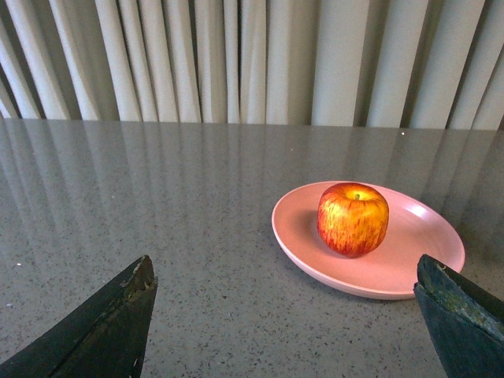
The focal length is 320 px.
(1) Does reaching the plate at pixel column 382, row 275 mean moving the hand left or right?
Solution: right
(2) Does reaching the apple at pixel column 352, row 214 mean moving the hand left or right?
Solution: right
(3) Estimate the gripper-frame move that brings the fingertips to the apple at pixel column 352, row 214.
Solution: 3.3 in to the right, 3.6 in down, 6.5 in forward
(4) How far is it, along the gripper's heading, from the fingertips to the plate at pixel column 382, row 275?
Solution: 5.8 in
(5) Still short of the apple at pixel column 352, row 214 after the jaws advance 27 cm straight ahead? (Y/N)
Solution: N
